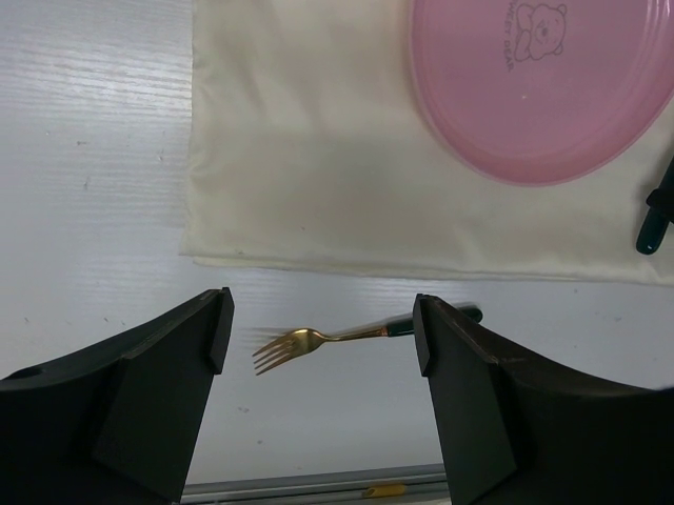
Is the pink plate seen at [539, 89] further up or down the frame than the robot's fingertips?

up

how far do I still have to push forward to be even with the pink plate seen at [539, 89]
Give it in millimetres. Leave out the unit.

188

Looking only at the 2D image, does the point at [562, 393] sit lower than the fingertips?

yes

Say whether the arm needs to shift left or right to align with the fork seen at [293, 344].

left

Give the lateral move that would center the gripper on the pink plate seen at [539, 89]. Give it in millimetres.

144 right

